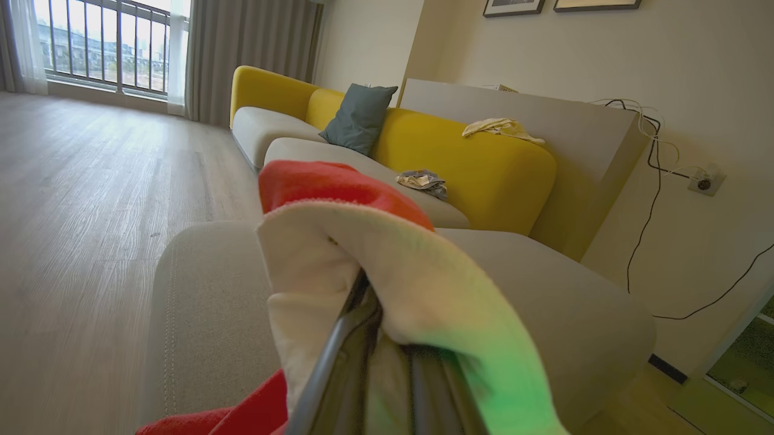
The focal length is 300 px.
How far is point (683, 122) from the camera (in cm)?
112.7
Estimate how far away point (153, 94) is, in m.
2.898
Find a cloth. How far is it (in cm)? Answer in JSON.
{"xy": [423, 180], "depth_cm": 116.0}
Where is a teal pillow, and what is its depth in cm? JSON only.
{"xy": [353, 128], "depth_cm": 170.4}
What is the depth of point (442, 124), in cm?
135.1
